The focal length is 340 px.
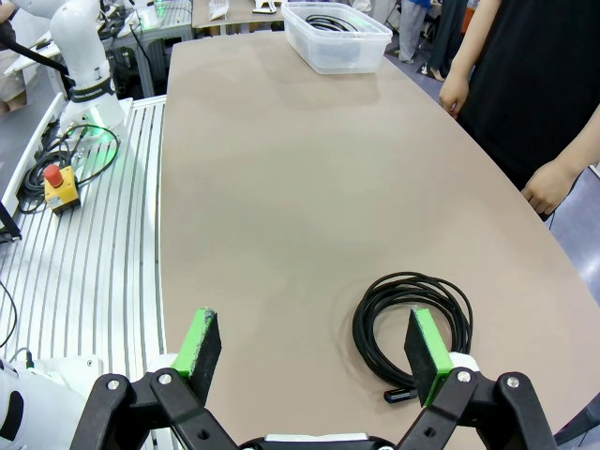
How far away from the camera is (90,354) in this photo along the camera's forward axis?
44.7cm

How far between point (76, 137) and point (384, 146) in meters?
0.782

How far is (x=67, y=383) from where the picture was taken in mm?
397

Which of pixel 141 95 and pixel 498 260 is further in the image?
pixel 141 95

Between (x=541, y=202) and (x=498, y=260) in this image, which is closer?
(x=498, y=260)

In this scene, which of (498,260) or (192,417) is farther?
(498,260)

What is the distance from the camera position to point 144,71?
1.708 m

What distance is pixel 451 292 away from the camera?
1.286 feet

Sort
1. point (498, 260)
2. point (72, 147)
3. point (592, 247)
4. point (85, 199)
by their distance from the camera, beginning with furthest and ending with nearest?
1. point (592, 247)
2. point (72, 147)
3. point (85, 199)
4. point (498, 260)

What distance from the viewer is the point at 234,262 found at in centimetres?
40.6

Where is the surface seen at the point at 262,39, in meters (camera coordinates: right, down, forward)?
(-0.118, -0.592, 0.915)

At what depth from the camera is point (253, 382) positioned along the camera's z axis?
1.034 feet

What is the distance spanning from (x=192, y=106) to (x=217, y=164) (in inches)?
8.37

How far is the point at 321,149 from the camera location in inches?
21.95

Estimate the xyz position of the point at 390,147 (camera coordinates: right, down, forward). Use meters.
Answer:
(0.158, -0.153, 0.575)

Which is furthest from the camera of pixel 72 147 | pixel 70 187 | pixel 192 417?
pixel 72 147

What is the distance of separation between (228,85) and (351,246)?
0.495 m

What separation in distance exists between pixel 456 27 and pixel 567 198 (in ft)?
6.284

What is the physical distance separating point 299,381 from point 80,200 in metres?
0.630

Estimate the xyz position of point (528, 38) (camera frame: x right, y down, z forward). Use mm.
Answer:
(481, -413, 514)

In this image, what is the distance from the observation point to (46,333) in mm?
456

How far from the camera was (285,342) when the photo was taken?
34.5 cm

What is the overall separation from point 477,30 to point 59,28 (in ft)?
3.231
